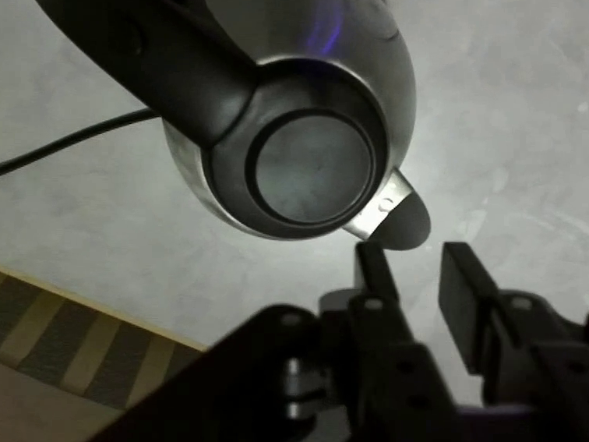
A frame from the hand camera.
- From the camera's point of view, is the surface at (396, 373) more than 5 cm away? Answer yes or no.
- Yes
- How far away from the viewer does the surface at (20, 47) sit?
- About 46.3 cm
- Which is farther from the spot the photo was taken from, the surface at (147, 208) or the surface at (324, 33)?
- The surface at (147, 208)
